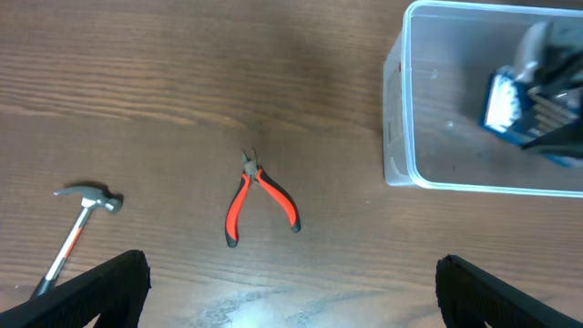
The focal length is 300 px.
Question: Which way, up or down in the wrist camera picture, should the jaws move so they point straight at the container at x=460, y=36? Use a full sentence.
Answer: In the wrist camera frame, the gripper points at the container by going up.

Question: Where does the container sit, left or right, with respect to the gripper? Use a full sentence.
Answer: To bring the tool in line with the container, nudge it right.

Question: What's the remaining forward stroke to the container? Use a full sentence.
Answer: Ignoring sideways offset, the container is ahead of the fingertips along the tool axis by 28.8 centimeters.

